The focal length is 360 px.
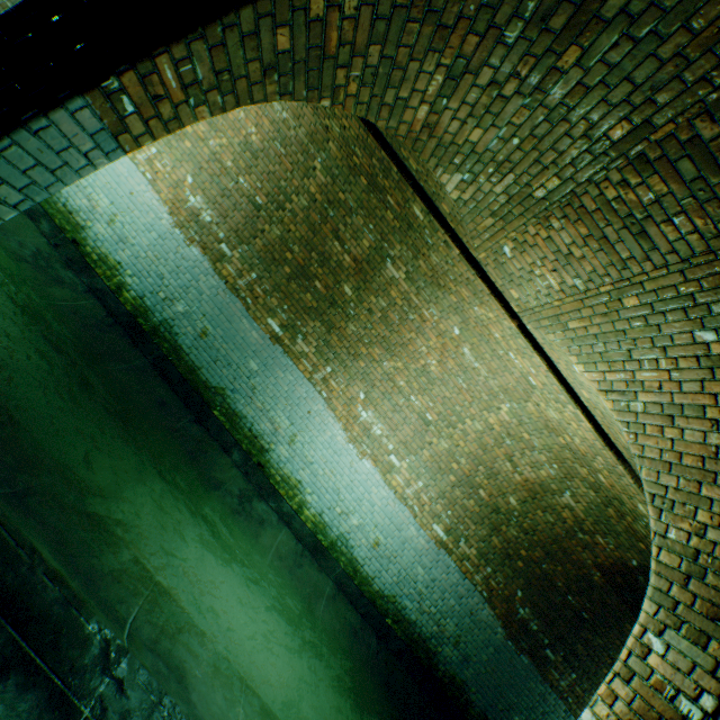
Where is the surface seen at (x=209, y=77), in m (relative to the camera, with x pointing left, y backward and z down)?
(0.83, -1.98, -1.56)

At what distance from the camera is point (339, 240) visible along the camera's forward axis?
6215mm

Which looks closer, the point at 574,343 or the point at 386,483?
the point at 574,343

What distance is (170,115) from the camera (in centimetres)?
205

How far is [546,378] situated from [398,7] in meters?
4.16

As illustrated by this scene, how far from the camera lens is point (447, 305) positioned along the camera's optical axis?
5656mm

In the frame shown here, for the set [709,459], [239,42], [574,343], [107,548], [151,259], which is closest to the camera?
[239,42]

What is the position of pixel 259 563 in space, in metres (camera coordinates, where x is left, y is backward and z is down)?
(1.47, -5.26, 2.97)

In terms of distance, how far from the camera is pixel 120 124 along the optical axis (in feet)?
6.29

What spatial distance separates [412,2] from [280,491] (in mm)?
6519

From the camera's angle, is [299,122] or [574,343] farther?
[299,122]

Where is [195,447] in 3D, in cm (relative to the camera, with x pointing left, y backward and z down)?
(266, -581, 141)

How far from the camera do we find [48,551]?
7.52ft

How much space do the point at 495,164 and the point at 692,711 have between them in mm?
3859

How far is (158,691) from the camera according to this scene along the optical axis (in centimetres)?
210

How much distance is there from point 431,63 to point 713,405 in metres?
3.07

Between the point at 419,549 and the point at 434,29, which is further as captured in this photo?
the point at 419,549

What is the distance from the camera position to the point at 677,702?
2.11 metres

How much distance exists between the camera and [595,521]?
616 centimetres

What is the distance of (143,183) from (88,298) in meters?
2.27

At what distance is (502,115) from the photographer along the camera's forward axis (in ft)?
8.52

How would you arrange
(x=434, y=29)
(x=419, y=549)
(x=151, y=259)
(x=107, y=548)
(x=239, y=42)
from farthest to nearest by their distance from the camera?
(x=419, y=549), (x=151, y=259), (x=107, y=548), (x=434, y=29), (x=239, y=42)

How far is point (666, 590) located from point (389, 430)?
460cm
